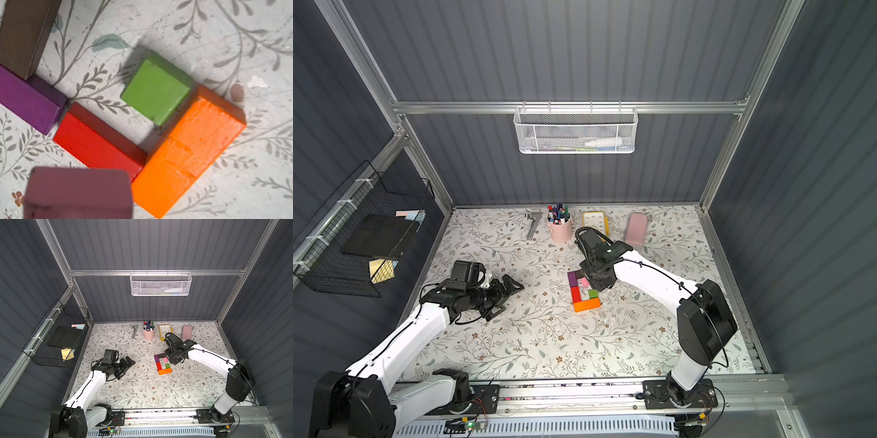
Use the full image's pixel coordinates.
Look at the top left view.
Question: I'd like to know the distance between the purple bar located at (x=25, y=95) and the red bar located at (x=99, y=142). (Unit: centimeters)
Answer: 5.9 centimeters.

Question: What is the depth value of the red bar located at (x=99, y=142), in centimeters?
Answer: 20.4 centimeters.

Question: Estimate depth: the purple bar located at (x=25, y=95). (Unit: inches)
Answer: 7.8 inches.

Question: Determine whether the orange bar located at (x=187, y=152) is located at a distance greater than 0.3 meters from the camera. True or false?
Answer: False.

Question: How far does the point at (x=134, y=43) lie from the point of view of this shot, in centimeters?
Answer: 18.3 centimeters.

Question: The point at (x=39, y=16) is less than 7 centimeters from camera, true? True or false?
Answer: False.

